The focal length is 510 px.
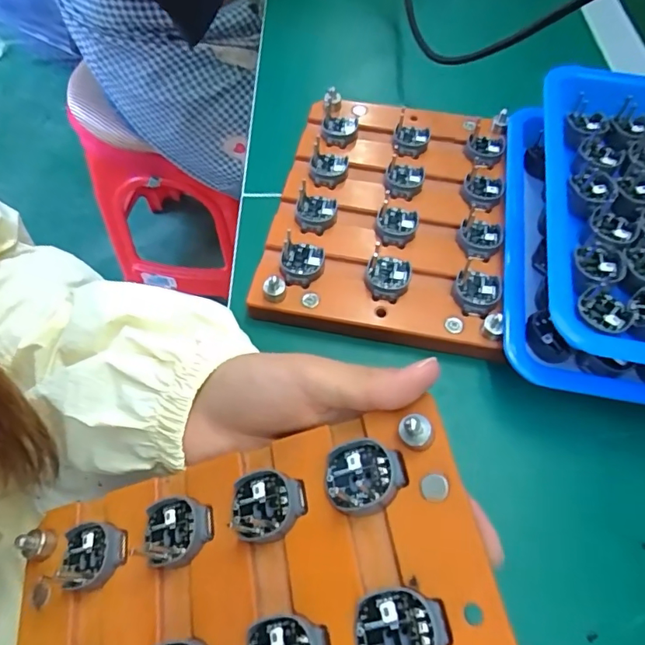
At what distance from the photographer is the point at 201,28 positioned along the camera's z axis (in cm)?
47.9

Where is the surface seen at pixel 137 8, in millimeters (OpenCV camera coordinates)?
(-206, -350, 562)

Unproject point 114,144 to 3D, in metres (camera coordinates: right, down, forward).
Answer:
(-0.315, -0.269, 0.764)

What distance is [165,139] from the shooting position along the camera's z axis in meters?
0.70

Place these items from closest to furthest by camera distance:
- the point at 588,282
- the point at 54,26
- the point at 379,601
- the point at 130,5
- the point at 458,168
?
1. the point at 379,601
2. the point at 588,282
3. the point at 458,168
4. the point at 130,5
5. the point at 54,26

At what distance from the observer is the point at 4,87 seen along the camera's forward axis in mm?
1478

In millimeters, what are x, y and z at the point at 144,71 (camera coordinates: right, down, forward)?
(-218, -308, 621)

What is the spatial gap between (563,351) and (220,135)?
55.4 cm

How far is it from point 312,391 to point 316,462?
0.092 feet

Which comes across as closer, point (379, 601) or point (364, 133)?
point (379, 601)

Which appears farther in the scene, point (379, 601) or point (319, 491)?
point (319, 491)

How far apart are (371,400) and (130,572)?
0.12 metres

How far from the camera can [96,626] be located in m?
0.20

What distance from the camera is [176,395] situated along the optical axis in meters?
0.22

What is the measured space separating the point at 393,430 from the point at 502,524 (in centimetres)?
9.1

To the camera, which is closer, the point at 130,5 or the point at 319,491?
the point at 319,491

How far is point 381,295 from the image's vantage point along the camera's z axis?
0.28m

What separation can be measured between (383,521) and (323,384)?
5.5 cm

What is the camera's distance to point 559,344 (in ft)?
0.89

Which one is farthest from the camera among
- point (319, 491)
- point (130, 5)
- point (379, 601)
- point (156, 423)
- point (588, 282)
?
point (130, 5)

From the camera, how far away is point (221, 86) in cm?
64.0

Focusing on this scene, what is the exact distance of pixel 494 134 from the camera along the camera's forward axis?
34.9 cm

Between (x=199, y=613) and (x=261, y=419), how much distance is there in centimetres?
7.5
